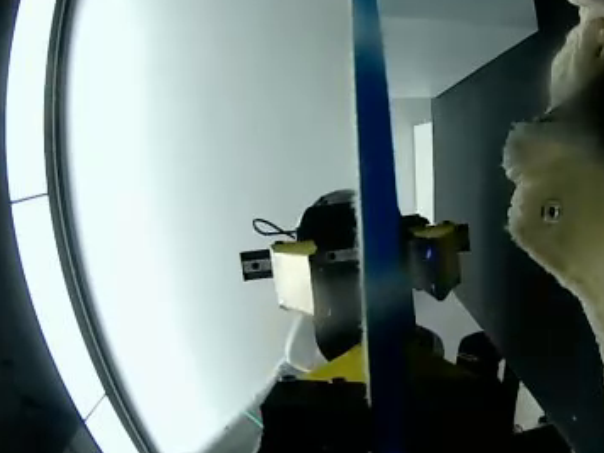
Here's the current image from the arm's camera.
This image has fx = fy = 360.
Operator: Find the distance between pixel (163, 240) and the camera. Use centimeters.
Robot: 165.2 cm
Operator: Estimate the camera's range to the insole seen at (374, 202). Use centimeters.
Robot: 8.3 cm
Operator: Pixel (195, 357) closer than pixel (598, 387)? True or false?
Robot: false
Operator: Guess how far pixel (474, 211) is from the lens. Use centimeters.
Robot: 44.1 cm
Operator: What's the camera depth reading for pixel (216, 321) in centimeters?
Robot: 172.8 cm
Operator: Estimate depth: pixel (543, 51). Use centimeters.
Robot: 22.1 cm
